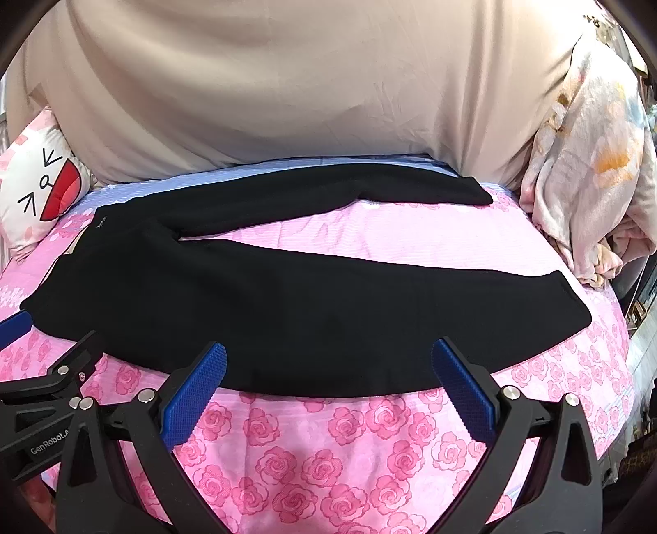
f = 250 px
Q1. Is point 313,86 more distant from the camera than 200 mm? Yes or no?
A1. yes

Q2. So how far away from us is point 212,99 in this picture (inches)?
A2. about 13.5 in

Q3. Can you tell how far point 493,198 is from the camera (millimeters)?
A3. about 465 mm

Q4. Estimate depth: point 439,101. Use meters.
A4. about 0.389 m

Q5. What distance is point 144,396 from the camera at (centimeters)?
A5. about 6.0 cm

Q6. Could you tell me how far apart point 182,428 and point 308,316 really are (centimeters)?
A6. about 17.7 cm

